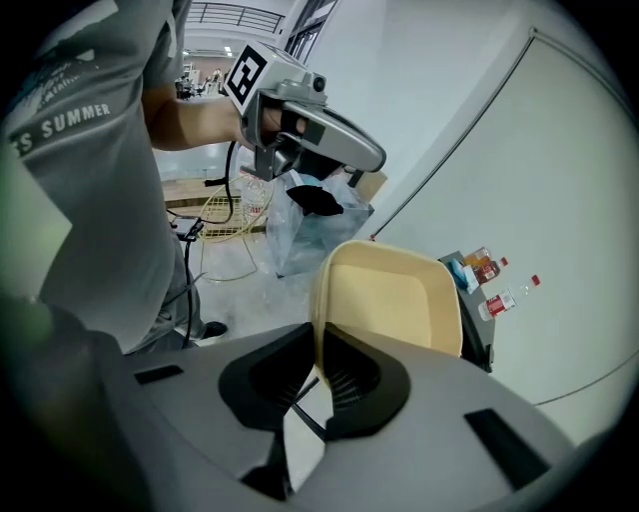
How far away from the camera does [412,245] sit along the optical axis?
98.2cm

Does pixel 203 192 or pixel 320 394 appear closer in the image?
pixel 320 394

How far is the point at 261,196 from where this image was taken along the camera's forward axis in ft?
3.593

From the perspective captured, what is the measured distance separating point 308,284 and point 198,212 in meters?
1.213

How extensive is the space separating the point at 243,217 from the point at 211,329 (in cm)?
92.9

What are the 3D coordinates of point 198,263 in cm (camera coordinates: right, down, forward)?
(-98.4, 7.5, 102.1)

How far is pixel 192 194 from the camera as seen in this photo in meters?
1.099

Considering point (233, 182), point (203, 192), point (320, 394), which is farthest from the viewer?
point (233, 182)

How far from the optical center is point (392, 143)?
0.752 metres

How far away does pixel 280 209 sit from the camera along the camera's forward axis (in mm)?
983

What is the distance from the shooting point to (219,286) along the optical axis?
101.3cm

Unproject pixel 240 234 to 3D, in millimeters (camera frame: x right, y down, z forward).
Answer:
(-757, -185, 1318)

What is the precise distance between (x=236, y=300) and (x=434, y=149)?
160.4 cm

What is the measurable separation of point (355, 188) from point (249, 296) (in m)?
1.126

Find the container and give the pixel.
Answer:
(394,299)

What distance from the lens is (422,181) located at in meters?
0.826

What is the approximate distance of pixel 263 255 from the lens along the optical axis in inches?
51.57
